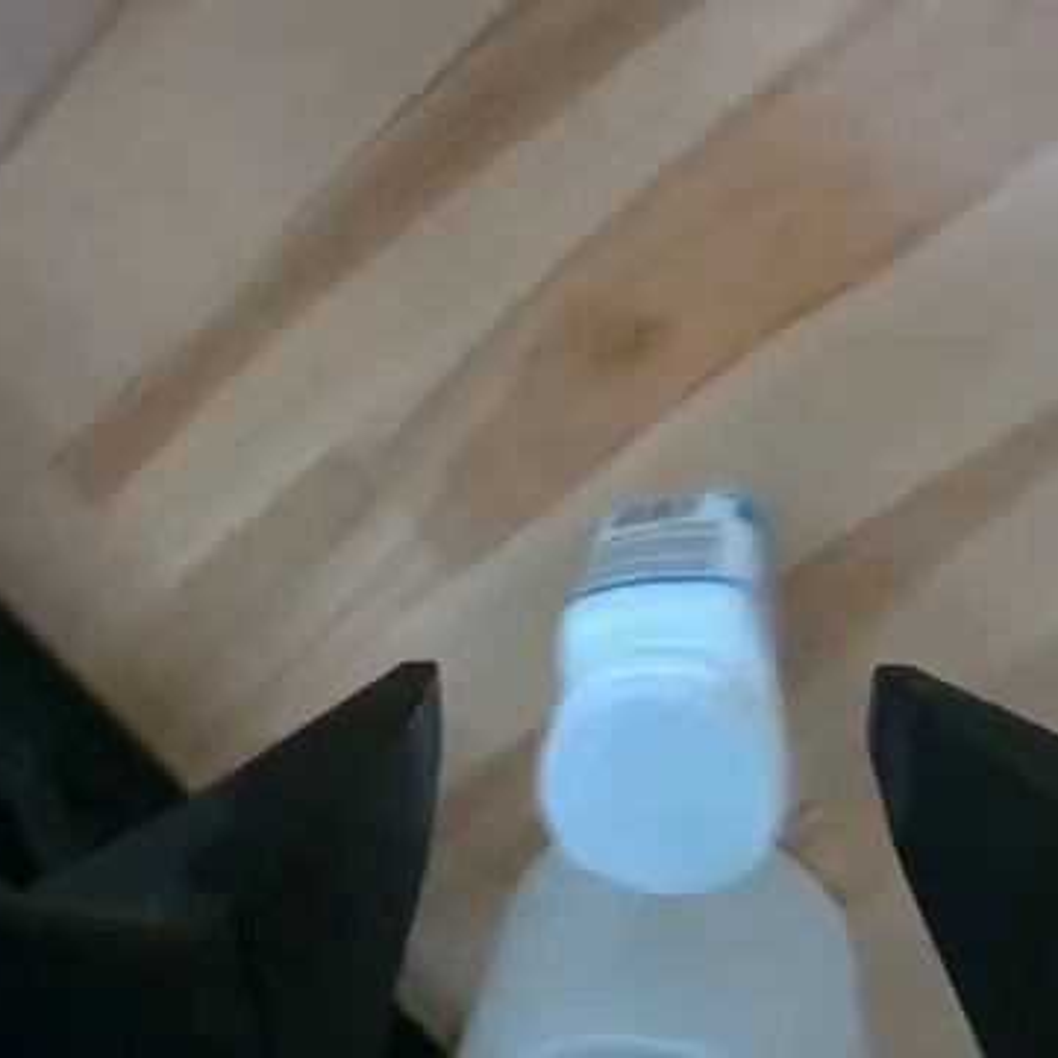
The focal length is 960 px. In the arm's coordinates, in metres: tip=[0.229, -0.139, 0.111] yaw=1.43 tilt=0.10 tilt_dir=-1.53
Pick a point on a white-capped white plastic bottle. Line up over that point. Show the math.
White-capped white plastic bottle: pixel (665, 721)
Where the gripper would land: (669, 440)
Gap right in the image ≈ 0.001 m
Gap up in the image ≈ -0.026 m
Image right, in the arm's axes = (cos(yaw), sin(yaw)) = (cos(1.43), sin(1.43)) = (0.140, 0.990)
Image up, in the arm's axes = (-sin(yaw), cos(yaw)) = (-0.990, 0.140)
Move = gap right × image right + gap up × image up = 0.001 × (0.140, 0.990) + (-0.026) × (-0.990, 0.140) = (0.026, -0.003) m
New position = tip + move = (0.229, -0.139) + (0.026, -0.003) = (0.255, -0.142) m
Length of the move = √(0.026² + (-0.003)²) = 0.026 m
Lined up before moving (within 0.02 m)? 0.026 ≥ 0.02, so no
